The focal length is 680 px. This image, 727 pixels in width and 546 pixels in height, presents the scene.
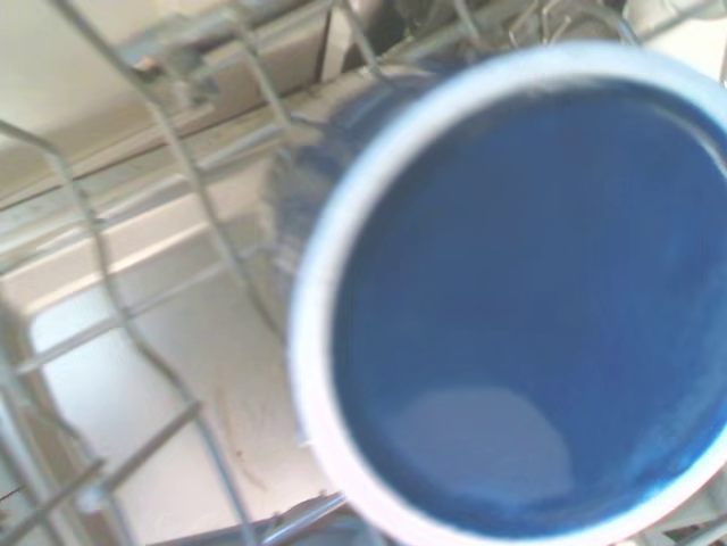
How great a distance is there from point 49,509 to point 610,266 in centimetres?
42.8

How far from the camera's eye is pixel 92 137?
1.770ft

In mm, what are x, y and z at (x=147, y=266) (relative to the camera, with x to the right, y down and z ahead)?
(-163, -7, 495)

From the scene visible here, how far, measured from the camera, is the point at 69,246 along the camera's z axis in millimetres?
470

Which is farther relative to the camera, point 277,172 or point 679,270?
point 277,172

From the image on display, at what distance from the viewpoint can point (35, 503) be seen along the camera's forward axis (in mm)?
431

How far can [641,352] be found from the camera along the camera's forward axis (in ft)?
0.399

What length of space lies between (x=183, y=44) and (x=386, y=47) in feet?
1.028

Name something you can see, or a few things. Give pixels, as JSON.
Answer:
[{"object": "mug", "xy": [512, 297]}]

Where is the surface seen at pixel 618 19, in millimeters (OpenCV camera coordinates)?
(194, -203, 543)

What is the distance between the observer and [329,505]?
21.1 centimetres

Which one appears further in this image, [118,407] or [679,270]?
[118,407]

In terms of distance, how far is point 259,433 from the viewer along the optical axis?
51.1cm

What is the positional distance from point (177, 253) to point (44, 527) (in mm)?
199

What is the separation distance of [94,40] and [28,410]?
0.240 metres

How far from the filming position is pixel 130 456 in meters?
0.481

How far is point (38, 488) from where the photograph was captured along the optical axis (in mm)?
434
